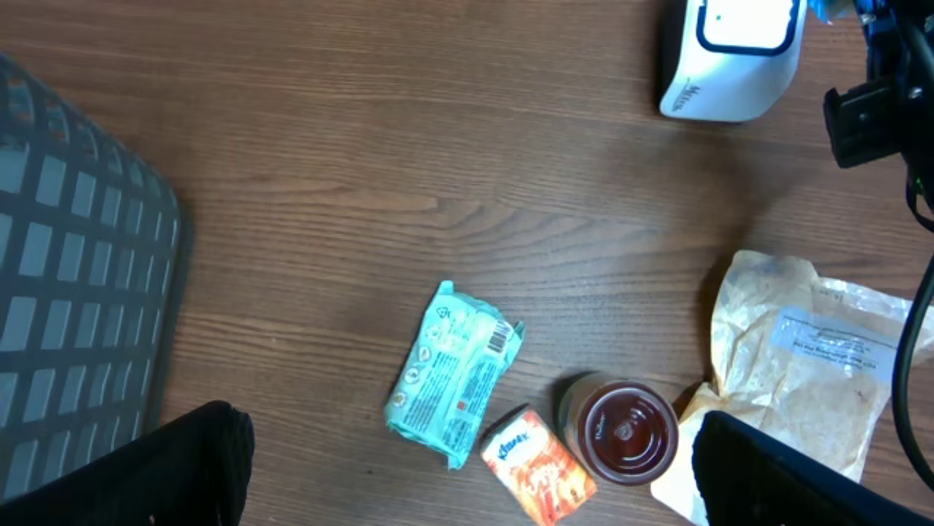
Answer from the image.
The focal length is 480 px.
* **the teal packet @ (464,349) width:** 67 millimetres
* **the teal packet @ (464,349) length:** 114 millimetres
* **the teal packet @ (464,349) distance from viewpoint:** 365 millimetres
